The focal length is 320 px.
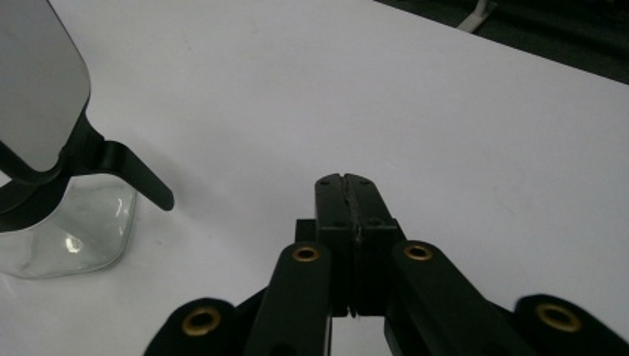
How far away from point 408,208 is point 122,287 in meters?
0.193

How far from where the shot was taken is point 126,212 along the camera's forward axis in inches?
8.98

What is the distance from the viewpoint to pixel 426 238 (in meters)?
0.213

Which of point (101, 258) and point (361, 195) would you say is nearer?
point (361, 195)

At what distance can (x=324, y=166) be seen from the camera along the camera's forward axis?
246mm

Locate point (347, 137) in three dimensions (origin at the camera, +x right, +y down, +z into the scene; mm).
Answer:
(27, -33, 261)

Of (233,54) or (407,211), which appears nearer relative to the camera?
(407,211)

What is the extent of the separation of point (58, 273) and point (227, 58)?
22.8cm

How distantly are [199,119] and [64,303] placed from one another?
0.160 meters

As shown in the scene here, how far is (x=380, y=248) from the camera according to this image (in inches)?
3.05

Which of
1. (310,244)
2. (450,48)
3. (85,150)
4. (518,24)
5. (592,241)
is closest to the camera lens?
(310,244)

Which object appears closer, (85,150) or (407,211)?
(85,150)

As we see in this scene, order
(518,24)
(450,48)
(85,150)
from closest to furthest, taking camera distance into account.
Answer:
(85,150), (450,48), (518,24)

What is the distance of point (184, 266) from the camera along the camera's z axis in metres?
0.206

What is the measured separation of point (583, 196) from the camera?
0.228m

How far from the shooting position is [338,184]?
4.32 inches

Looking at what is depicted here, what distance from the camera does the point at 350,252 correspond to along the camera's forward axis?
0.261ft

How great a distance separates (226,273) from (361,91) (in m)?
0.191

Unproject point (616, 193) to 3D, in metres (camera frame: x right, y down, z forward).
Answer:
(0.216, 0.011, 0.229)

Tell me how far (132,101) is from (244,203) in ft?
0.515

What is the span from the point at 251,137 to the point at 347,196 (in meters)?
0.181

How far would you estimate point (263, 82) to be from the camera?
0.300m

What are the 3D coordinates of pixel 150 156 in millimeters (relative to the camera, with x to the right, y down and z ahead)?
(-130, -17, 256)
